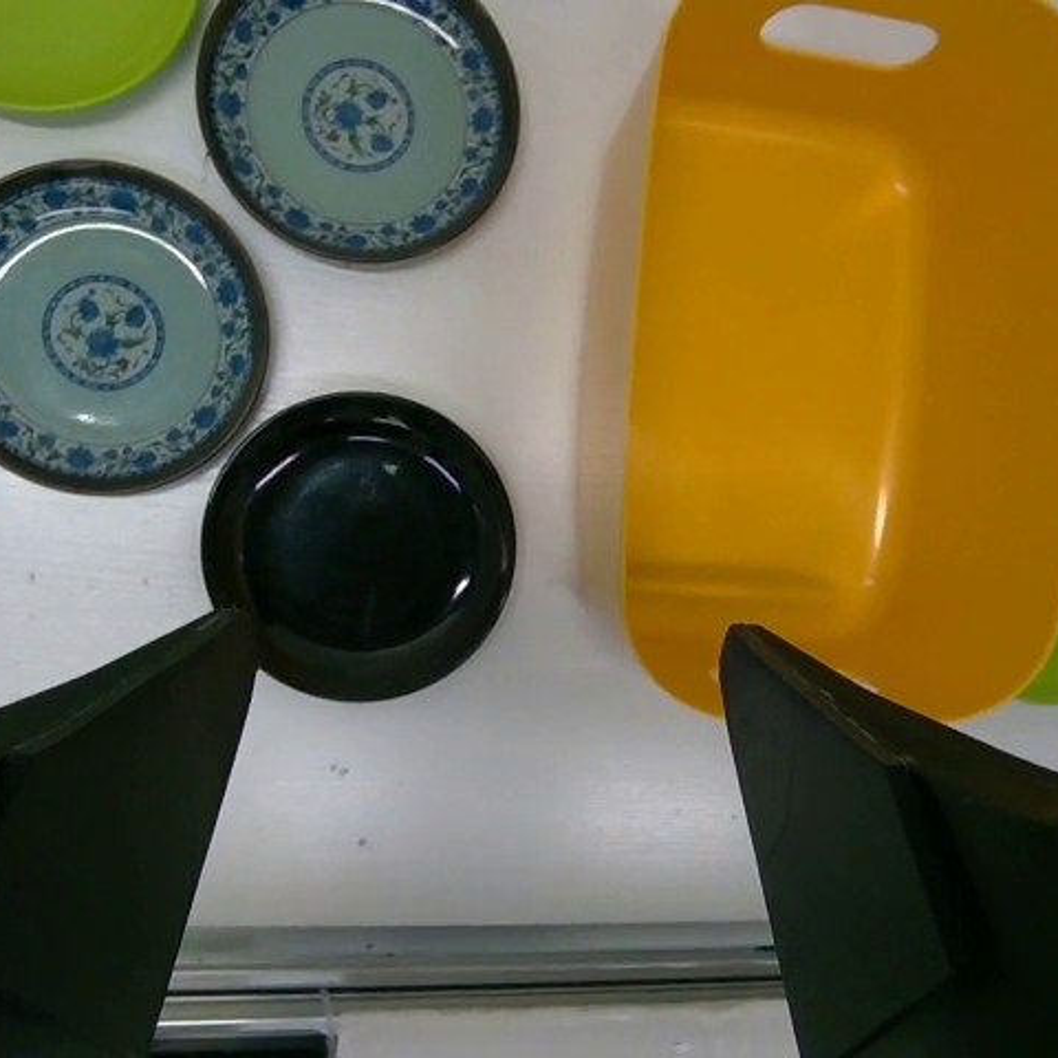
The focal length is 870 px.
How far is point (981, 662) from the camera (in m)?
0.397
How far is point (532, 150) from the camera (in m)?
0.435
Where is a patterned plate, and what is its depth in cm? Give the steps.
Location: (93, 318)
Edge pixels: (93, 162), (93, 490)
Size in pixels = 490 - 162 = 328 px
Physical size: about 14.8 cm
Distance from the camera = focal length * physical size / size in pixels = 870 * 14.8 / 328 = 39.3 cm
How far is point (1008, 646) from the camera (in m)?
0.390
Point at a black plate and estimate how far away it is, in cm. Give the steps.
Location: (358, 519)
Edge pixels: (269, 424), (455, 667)
Size in pixels = sqrt((455 - 269)^2 + (667 - 424)^2) = 306 px
Physical size: about 14.7 cm
Distance from the camera = focal length * physical size / size in pixels = 870 * 14.7 / 306 = 41.8 cm
